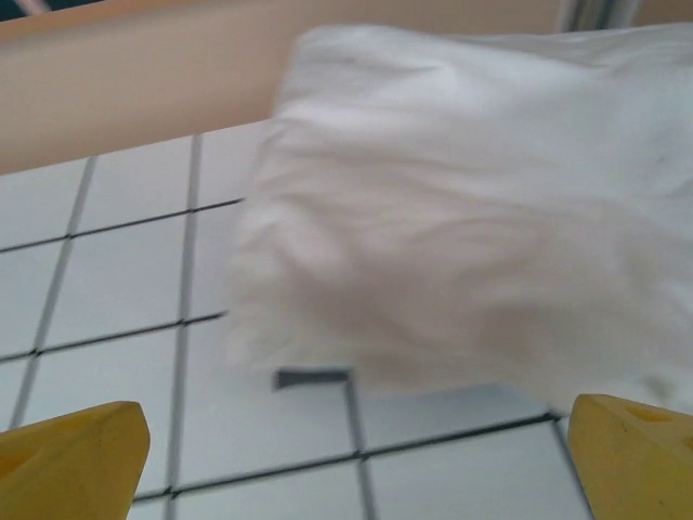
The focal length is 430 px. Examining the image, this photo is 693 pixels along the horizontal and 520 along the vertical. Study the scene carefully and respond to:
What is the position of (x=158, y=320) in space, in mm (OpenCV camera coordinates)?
(-124, 37, 281)

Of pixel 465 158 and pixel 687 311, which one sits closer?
pixel 687 311

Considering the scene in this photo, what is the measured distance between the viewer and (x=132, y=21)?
0.32 metres

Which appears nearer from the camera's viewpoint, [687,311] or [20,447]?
[20,447]

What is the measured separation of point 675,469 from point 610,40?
229 mm

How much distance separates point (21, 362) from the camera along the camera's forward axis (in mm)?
275

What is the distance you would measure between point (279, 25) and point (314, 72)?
0.402 ft

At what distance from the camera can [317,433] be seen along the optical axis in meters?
0.23

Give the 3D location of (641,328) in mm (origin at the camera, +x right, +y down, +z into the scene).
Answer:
(105, 23, 150)

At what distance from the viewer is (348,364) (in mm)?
187

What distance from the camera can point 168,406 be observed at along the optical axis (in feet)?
0.81

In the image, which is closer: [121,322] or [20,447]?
[20,447]

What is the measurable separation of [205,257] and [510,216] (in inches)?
8.24

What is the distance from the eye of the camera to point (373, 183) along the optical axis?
0.21 m

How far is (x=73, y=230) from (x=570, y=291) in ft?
1.16

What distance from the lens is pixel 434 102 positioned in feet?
0.74

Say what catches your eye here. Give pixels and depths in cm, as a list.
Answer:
- white shirt [466,217]: 19.4 cm

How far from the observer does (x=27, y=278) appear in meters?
0.32
